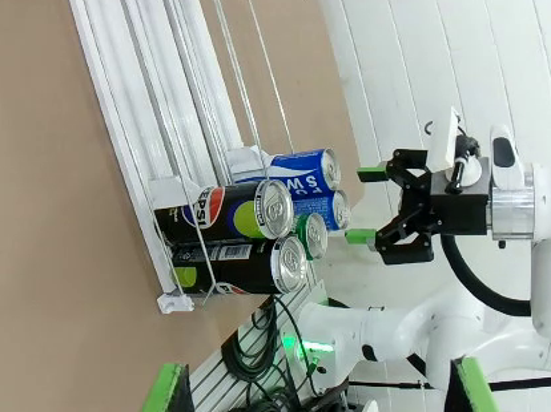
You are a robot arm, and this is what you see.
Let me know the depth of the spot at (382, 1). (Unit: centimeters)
Close to 182.8cm.
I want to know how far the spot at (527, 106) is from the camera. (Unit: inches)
67.1in, roughly.
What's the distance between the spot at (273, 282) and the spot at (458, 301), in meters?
I get 0.593m.
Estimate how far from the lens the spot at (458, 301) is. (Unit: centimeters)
89.1cm, roughly.
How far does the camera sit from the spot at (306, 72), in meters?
That's 0.879m.
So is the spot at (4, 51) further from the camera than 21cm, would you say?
yes
